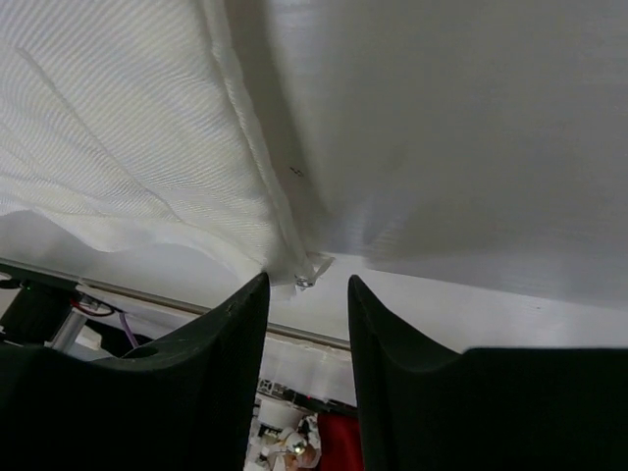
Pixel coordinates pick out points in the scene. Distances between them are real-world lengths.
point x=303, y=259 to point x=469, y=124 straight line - 8.7 cm
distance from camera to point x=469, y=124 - 7.9 cm
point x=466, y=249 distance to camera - 12.3 cm
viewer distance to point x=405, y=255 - 13.9 cm
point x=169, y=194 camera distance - 13.3 cm
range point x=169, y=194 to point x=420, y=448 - 11.3 cm
